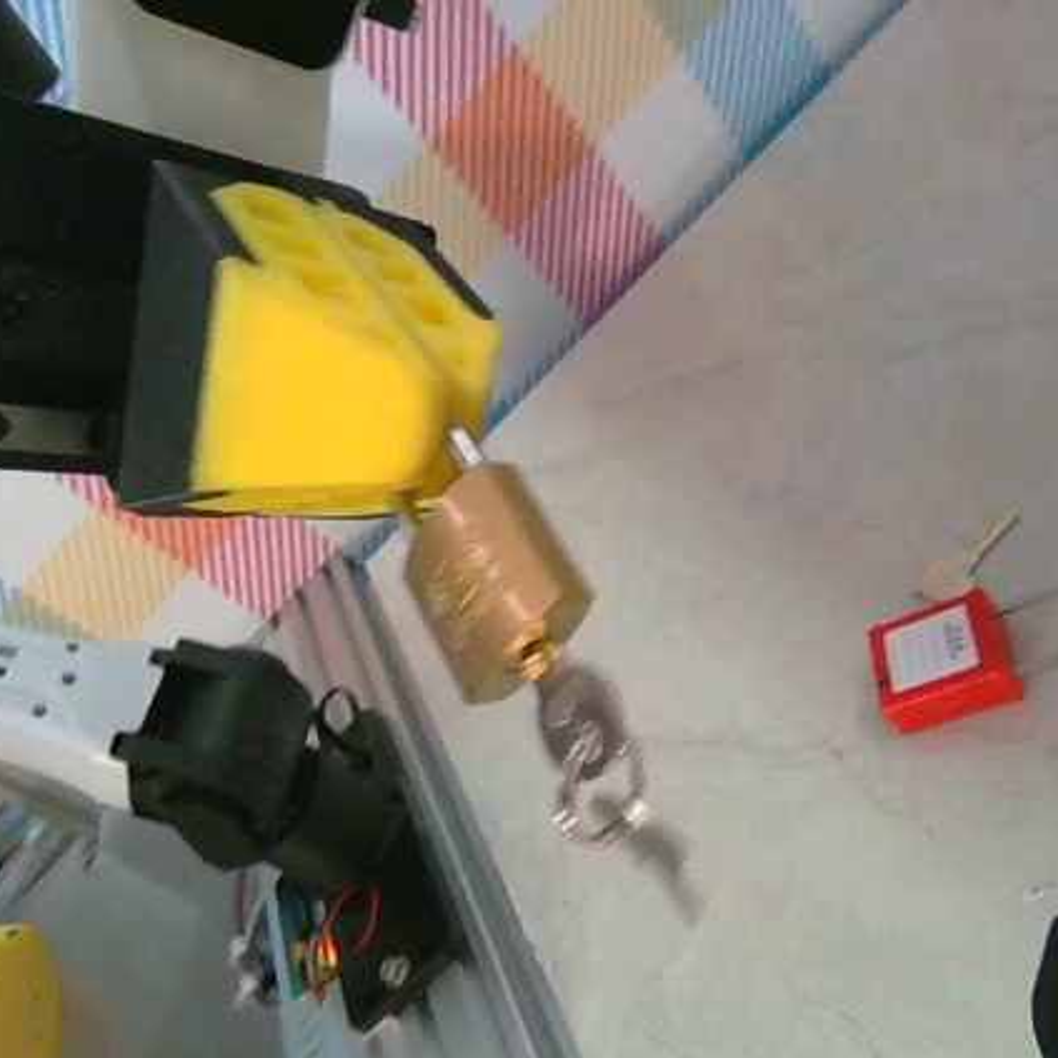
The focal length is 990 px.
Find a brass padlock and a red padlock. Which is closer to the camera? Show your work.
Brass padlock: at (501, 594), depth ≈ 12.8 cm
Red padlock: at (946, 664), depth ≈ 34.2 cm
Compare the depths: 12.8 < 34.2
Closer to the camera: brass padlock
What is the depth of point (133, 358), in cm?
16.8
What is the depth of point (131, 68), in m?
0.173
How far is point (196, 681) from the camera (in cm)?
44.7
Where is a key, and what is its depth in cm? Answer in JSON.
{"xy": [951, 576], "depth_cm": 38.6}
